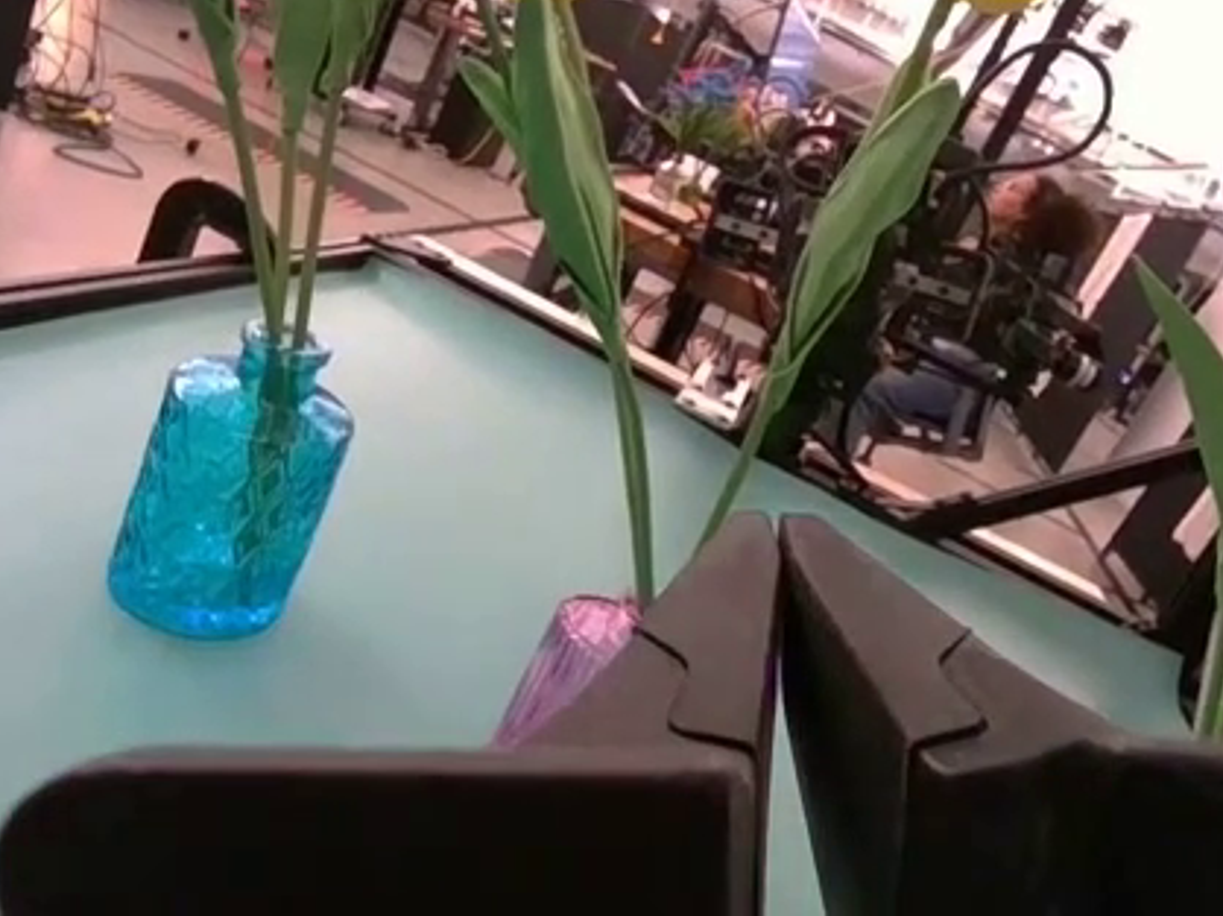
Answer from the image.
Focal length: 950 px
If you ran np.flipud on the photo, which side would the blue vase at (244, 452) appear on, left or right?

Left.

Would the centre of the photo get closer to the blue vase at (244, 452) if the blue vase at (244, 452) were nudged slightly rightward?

Yes.

